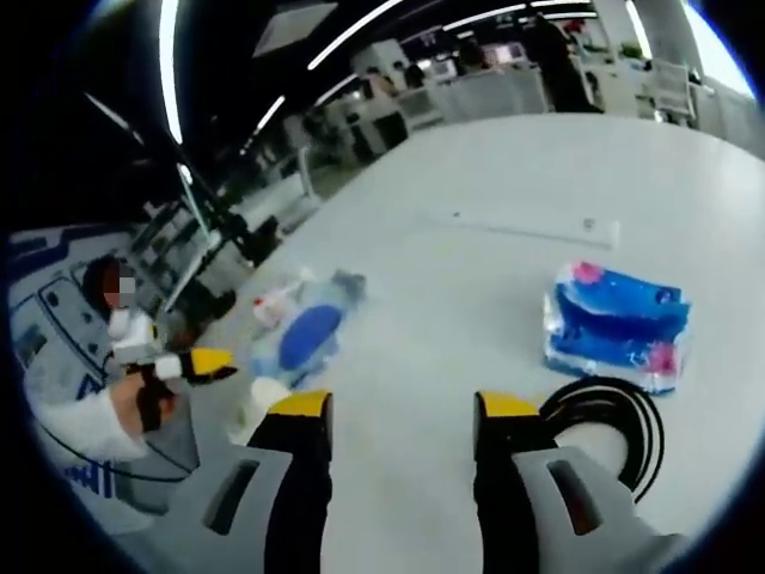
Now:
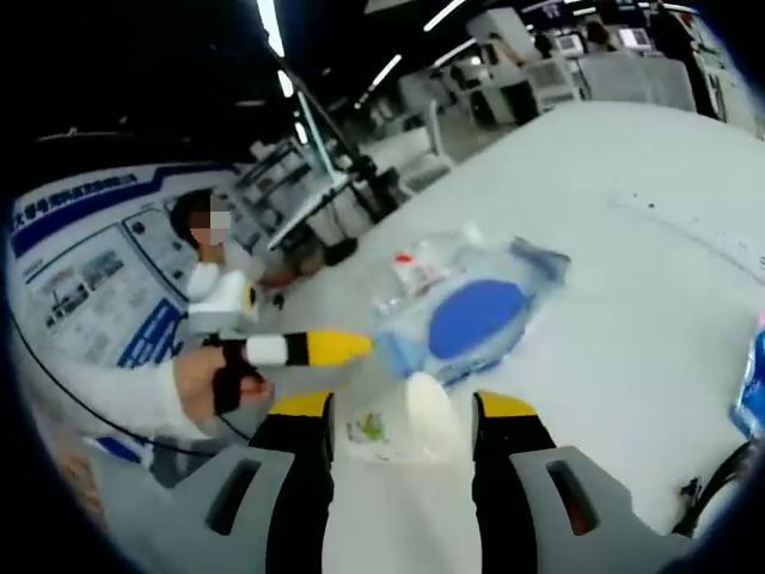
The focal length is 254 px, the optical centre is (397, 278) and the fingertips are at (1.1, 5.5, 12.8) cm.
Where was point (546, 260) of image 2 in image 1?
[355, 282]
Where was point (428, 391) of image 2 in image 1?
[272, 390]
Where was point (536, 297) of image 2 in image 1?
[347, 312]
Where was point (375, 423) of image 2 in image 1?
[241, 416]
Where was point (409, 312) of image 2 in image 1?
[268, 341]
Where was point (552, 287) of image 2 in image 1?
[358, 303]
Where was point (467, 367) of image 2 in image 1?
[304, 371]
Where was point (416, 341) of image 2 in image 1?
[272, 361]
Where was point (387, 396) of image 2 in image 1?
[245, 397]
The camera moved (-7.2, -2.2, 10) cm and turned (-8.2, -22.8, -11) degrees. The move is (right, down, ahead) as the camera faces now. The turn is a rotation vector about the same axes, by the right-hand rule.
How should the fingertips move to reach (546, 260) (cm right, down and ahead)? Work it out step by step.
Same point in image 1: (355, 282)
Lens distortion: too large to triangulate
Depth ≈ 22.4 cm
Right of the camera ≈ 15.0 cm
Down from the camera ≈ -1.9 cm
From the fingertips = (right, down, depth) − fingertips = (15.0, -1.9, 22.4) − (1.1, 5.5, 12.8) = (13.9, -7.4, 9.6) cm
Between the fingers? no
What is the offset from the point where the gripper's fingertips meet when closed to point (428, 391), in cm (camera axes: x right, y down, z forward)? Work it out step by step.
Same point in image 1: (272, 390)
Lens distortion: too large to triangulate
Depth ≈ 17.6 cm
Right of the camera ≈ 2.3 cm
Down from the camera ≈ 8.4 cm
From the fingertips = (right, down, depth) − fingertips = (2.3, 8.4, 17.6) − (1.1, 5.5, 12.8) = (1.2, 2.9, 4.8) cm
Between the fingers? no
